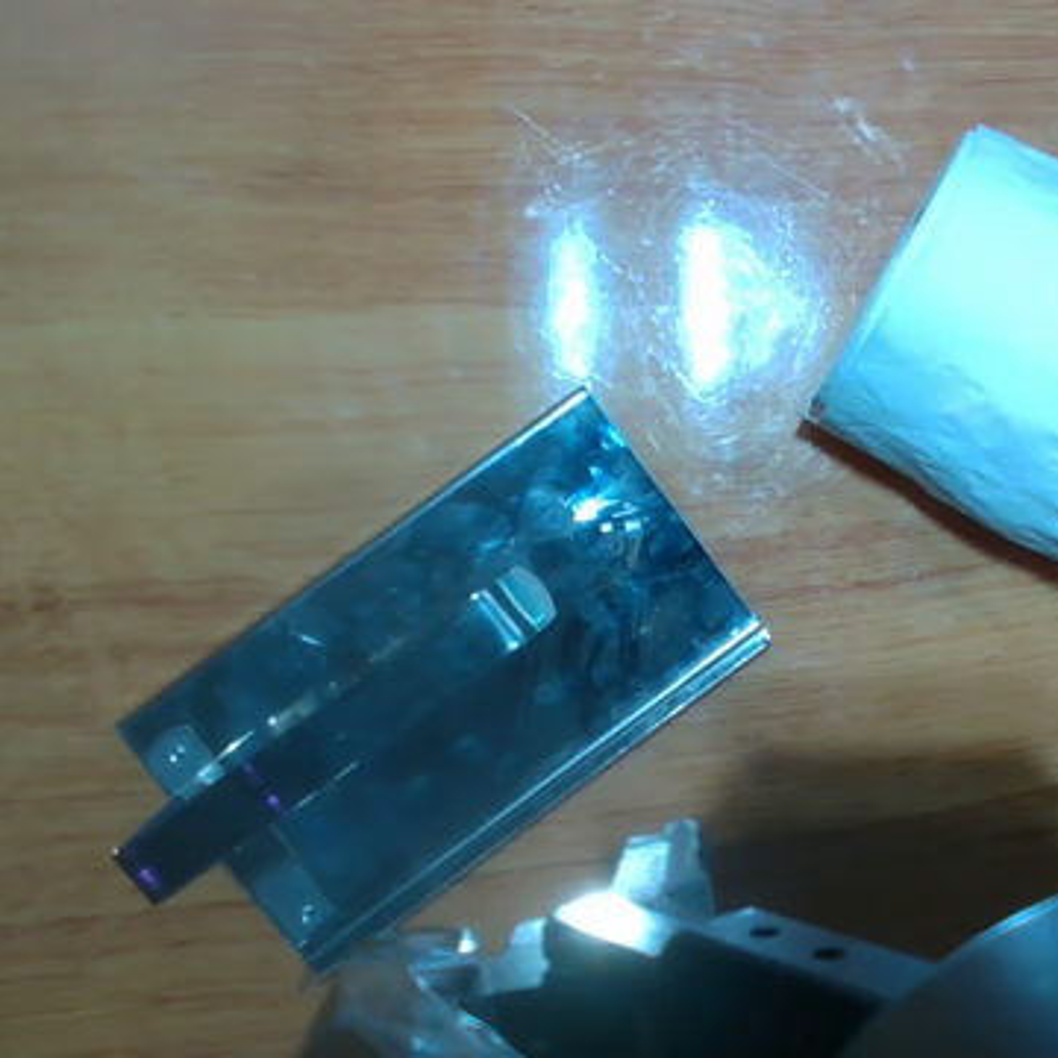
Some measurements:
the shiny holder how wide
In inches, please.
4.0

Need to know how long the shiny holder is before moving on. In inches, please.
8.2

